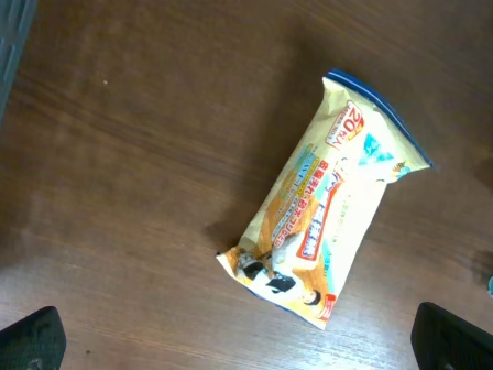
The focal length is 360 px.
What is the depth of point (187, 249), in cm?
33.8
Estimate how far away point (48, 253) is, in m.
0.318
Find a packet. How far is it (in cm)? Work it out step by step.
Location: (292, 254)
Edge pixels: (262, 297), (388, 104)
Size in pixels = sqrt((388 - 262)^2 + (297 - 104)^2) = 230 px
Real size: about 19.8 cm
Depth = focal length * real size / size in pixels = 360 * 19.8 / 230 = 31.0 cm
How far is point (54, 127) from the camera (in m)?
0.302
